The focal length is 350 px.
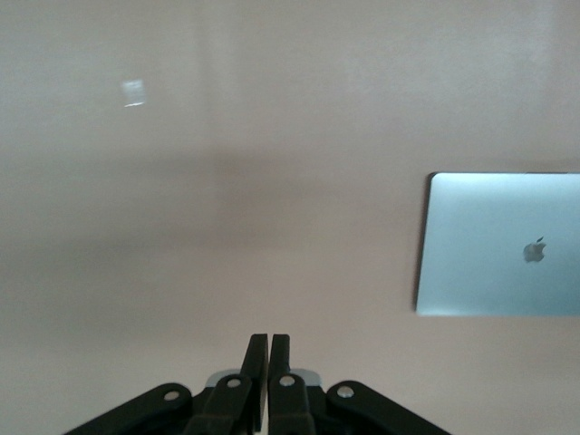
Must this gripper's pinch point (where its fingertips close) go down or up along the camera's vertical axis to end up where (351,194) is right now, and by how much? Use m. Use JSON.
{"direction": "up", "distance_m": 0.098}

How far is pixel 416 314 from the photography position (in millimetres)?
517

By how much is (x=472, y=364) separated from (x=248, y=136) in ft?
1.582

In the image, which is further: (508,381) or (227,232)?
(508,381)

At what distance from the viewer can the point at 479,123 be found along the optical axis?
43.6 cm

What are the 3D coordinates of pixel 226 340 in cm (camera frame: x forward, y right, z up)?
(53.7, -10.2, -18.2)

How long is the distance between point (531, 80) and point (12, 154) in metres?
0.662

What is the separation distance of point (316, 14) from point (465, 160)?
0.257m

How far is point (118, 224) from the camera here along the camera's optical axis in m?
0.483

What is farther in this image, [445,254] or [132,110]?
[445,254]

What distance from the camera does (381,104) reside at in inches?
16.97

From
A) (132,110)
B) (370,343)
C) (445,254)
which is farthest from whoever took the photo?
(370,343)

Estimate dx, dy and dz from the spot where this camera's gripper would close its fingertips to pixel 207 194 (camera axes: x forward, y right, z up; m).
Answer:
(0.305, -0.103, 0.098)

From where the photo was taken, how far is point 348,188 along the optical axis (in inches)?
18.23

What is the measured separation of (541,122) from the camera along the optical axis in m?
0.434

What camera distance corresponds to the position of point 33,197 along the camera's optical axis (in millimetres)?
474

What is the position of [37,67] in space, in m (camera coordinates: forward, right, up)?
(0.424, -0.311, 0.188)

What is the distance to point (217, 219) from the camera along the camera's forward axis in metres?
0.479

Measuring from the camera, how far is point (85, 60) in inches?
16.57

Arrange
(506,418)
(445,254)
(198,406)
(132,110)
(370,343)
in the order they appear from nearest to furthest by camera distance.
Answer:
(198,406) → (132,110) → (445,254) → (370,343) → (506,418)

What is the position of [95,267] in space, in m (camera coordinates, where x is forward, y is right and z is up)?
(0.504, -0.285, -0.067)

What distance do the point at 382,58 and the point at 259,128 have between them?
0.556ft

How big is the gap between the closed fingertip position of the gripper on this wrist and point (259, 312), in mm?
366

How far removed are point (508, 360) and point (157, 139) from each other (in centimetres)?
60.8

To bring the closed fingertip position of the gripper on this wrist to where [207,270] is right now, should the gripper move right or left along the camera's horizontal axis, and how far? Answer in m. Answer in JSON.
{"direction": "left", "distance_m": 0.111}

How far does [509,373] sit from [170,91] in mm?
644

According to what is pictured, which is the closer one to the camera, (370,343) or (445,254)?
(445,254)
